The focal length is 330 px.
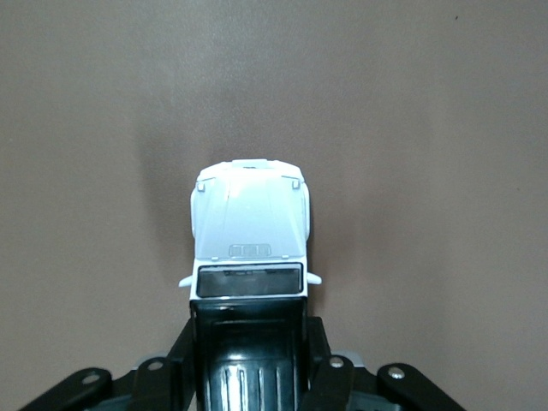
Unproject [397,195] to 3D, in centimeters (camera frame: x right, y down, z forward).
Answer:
(6.0, -0.7, 16.5)

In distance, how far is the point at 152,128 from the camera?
0.16m

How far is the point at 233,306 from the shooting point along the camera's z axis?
0.403 feet

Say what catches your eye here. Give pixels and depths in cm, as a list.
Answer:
- white jeep toy (249,229): 13.5 cm

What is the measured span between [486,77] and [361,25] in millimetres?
66

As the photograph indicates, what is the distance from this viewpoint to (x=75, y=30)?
0.509 ft

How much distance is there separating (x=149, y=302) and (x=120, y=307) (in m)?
0.01

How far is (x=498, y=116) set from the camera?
0.16 m

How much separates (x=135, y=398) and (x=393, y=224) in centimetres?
13.2

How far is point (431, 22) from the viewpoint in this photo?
157mm

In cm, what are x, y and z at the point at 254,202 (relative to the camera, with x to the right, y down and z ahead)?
(-0.9, -0.3, 13.6)

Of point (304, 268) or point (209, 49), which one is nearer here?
point (304, 268)

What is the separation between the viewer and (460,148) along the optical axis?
163 millimetres

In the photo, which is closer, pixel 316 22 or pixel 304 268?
pixel 304 268

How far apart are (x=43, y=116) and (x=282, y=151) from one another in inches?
4.60

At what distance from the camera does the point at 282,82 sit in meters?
0.16

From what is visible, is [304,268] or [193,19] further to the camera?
[193,19]

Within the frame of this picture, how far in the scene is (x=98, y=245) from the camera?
0.544ft
